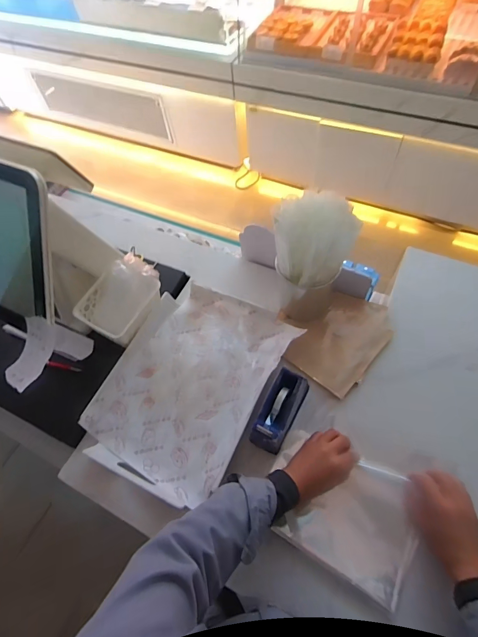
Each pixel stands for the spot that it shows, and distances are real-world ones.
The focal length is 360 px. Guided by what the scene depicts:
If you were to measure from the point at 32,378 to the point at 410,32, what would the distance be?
196.6 centimetres

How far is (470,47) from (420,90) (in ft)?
0.731

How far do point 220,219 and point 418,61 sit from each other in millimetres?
1353

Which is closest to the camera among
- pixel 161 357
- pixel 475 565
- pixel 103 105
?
pixel 475 565

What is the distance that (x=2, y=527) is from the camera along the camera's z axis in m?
1.556

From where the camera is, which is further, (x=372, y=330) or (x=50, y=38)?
(x=50, y=38)

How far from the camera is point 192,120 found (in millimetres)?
2177

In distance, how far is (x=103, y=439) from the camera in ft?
2.124

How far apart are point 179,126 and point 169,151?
8.07 inches

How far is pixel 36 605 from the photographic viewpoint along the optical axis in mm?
1529

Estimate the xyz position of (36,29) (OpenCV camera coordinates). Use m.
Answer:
(-1.179, -1.684, 2.089)

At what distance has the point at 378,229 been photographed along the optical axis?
2.204m

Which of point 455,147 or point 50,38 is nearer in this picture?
point 455,147

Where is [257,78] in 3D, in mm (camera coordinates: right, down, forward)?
(87, -1164, 1737)

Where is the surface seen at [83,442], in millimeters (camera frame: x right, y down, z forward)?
(-286, 227, 659)

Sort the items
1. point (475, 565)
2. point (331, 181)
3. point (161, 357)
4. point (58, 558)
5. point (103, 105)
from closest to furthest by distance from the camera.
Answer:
point (475, 565), point (161, 357), point (58, 558), point (331, 181), point (103, 105)

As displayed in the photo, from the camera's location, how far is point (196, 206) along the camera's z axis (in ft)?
7.929

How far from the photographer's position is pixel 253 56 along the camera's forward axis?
65.68 inches

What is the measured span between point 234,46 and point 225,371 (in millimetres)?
1726

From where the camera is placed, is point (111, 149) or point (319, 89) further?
point (111, 149)

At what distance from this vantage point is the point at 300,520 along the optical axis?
56.0 centimetres

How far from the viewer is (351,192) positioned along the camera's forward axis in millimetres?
2048

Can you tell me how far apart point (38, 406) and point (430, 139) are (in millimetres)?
1948
